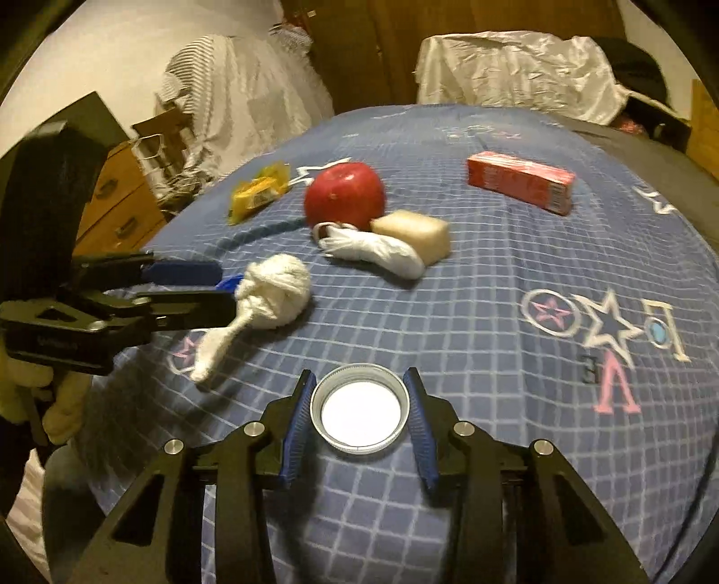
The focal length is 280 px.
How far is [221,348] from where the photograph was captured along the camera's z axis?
0.461ft

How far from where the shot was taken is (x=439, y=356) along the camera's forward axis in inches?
5.07

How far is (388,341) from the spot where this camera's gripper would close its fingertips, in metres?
0.027

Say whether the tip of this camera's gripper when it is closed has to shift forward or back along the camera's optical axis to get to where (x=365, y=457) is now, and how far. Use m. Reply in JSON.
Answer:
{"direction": "back", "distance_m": 0.030}

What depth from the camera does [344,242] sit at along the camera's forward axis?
19.4 cm

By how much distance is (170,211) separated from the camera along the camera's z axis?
2.895 ft

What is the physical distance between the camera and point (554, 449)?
2.35 inches

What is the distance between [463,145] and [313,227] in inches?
13.82

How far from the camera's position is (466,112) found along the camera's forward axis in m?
0.665

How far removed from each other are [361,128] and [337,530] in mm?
770

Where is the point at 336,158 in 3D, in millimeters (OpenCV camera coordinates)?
(-42, -269, 444)

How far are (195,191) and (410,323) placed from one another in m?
1.208

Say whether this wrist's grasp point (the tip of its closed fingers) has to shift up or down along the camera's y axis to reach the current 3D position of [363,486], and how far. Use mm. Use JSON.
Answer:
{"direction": "down", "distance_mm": 31}

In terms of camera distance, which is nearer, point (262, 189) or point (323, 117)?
point (262, 189)

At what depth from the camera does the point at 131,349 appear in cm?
17.4

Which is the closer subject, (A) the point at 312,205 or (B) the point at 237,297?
(B) the point at 237,297

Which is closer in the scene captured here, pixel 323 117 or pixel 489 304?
pixel 489 304

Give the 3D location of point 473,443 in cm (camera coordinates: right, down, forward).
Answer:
(3.3, 3.9, 6.9)

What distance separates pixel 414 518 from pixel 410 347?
82mm

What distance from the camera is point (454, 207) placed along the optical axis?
248mm

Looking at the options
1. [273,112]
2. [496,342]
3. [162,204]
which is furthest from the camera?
[273,112]

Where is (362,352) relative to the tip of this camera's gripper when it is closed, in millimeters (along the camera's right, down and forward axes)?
(1, -14, 12)

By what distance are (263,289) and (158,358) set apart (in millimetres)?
106

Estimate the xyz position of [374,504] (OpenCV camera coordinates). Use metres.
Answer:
(0.006, 0.072, 0.083)

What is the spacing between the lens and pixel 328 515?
8.4cm

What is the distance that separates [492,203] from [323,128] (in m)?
0.713

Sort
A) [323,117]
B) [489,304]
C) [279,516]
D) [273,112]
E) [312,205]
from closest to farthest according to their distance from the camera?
[279,516] < [489,304] < [312,205] < [273,112] < [323,117]
